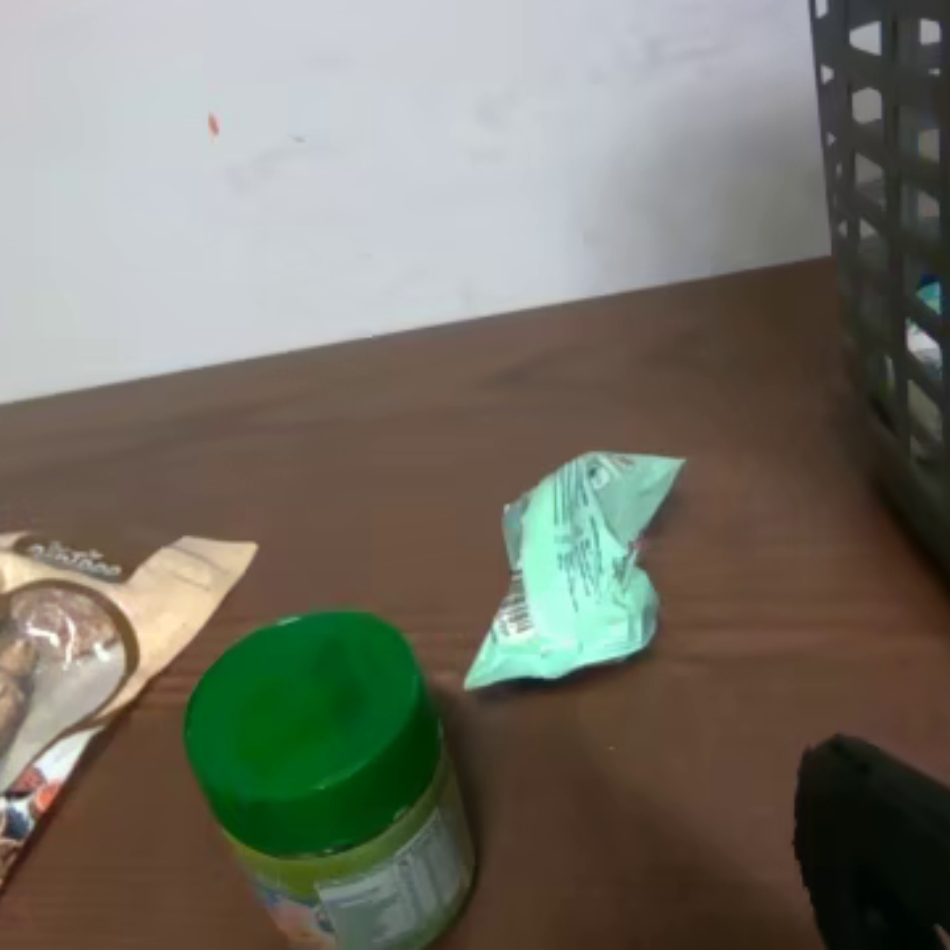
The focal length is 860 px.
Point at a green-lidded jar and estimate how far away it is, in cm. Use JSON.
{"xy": [315, 750], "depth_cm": 21.3}
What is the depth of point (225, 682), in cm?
24.0
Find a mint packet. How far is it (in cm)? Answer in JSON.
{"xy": [579, 605], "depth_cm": 29.3}
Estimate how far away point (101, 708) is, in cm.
35.9
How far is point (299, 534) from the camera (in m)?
0.446
